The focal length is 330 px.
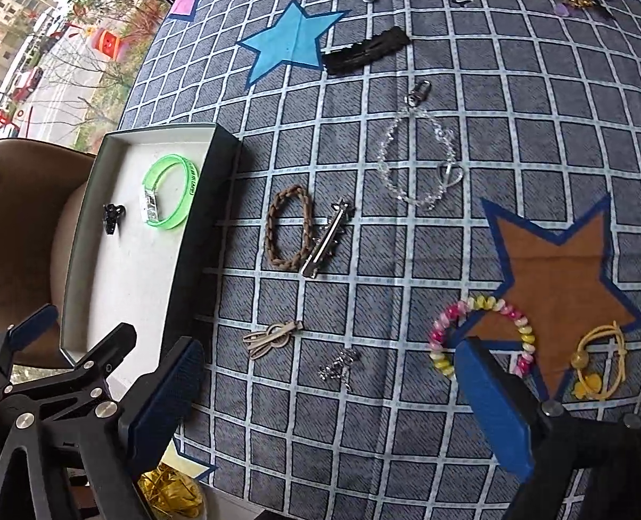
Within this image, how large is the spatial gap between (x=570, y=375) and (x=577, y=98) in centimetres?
21.5

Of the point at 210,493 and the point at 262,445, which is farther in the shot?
the point at 210,493

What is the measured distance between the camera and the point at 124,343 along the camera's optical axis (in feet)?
0.553

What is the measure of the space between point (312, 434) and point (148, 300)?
20.8cm

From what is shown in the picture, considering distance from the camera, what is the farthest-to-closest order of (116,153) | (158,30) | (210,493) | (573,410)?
(210,493)
(158,30)
(116,153)
(573,410)

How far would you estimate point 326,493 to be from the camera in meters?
0.219

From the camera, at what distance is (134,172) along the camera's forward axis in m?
0.342

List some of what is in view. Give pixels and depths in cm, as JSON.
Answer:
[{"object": "small silver charm", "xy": [339, 369], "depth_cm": 23.0}]

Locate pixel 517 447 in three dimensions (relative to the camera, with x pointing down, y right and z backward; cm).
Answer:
(4.9, 5.0, -6.3)

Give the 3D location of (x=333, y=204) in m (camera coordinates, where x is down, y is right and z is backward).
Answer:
(-0.041, 0.010, -0.240)

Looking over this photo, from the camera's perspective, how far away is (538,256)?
187 mm

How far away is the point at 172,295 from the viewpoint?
0.829 feet

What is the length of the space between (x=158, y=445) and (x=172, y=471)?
1250 mm

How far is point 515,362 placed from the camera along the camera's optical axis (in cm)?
18.5

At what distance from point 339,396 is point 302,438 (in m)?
0.048

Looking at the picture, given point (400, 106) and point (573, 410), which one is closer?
point (573, 410)

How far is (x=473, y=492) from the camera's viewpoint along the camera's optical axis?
179 mm

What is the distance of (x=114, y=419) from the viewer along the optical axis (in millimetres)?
69
